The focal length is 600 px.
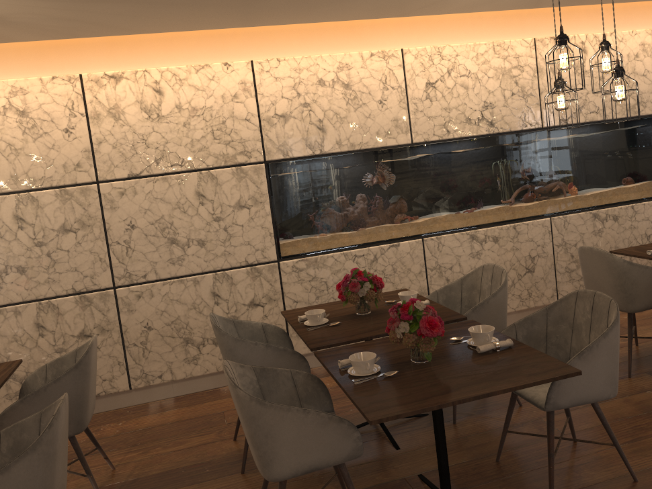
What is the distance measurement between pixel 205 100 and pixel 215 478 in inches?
104

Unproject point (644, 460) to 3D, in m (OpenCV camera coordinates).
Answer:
(1.59, 1.07, 3.01)

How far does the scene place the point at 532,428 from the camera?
11.4 ft

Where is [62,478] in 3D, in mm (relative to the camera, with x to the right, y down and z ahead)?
(-1039, 923, 2402)

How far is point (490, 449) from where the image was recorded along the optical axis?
3.31m

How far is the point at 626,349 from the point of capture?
176 inches

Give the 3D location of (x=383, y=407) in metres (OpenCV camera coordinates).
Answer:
(0.22, 0.62, 2.30)

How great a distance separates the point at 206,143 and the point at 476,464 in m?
2.89

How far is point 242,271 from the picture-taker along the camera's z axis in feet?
15.4

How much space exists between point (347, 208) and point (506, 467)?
7.83 ft

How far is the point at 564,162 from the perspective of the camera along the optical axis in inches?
209

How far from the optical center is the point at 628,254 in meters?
4.38

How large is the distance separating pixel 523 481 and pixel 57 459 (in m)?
2.12

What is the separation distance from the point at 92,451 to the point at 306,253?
209 cm

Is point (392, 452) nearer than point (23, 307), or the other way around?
point (392, 452)

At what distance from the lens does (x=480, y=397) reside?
2.30 m

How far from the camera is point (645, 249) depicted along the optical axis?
14.6 ft

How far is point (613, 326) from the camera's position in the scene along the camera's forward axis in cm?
272

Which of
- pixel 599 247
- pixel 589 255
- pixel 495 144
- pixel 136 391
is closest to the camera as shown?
pixel 589 255

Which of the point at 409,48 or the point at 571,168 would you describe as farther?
the point at 571,168

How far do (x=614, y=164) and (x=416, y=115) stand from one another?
201 centimetres

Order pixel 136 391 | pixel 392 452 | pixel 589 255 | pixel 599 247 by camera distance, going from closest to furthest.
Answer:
pixel 392 452 < pixel 589 255 < pixel 136 391 < pixel 599 247

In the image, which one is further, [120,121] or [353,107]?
[353,107]
